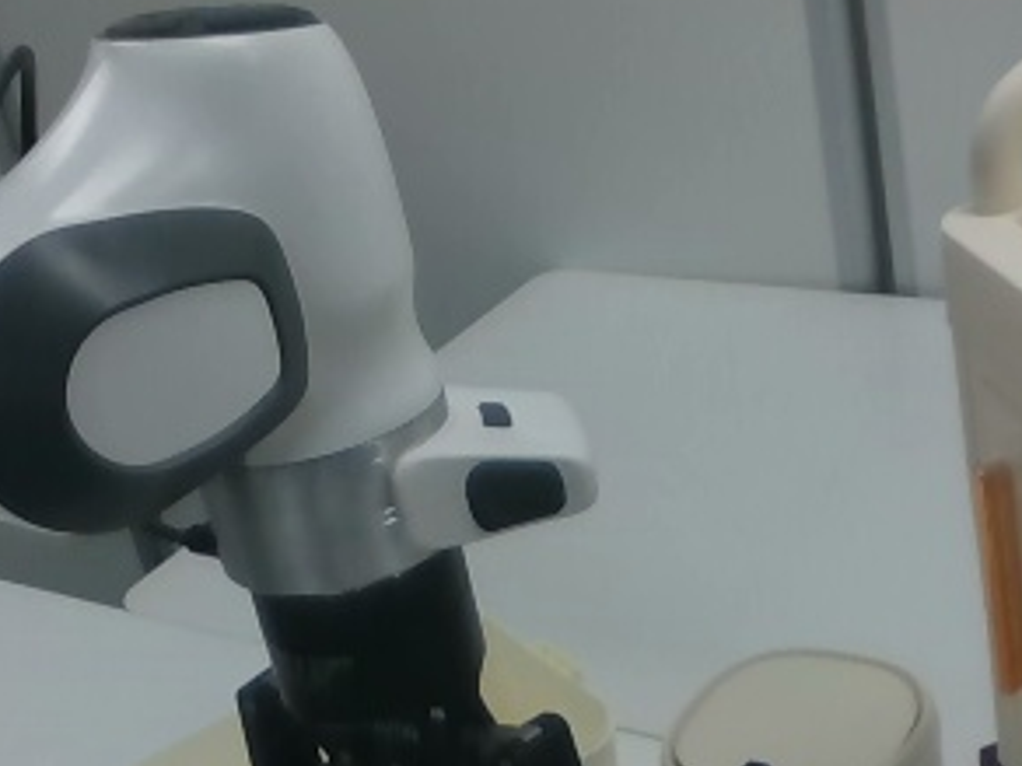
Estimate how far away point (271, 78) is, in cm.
61.8
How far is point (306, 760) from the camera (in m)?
0.823
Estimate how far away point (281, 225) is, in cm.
62.8
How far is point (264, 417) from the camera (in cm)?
63.2
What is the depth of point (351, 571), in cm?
68.4
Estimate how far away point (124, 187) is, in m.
0.602
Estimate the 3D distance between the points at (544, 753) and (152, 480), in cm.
17.8
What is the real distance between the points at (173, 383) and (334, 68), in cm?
11.3
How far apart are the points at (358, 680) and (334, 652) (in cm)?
1.3
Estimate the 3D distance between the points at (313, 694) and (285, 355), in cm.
13.9
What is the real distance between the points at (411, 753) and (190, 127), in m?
0.235
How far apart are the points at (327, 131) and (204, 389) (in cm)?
9.0
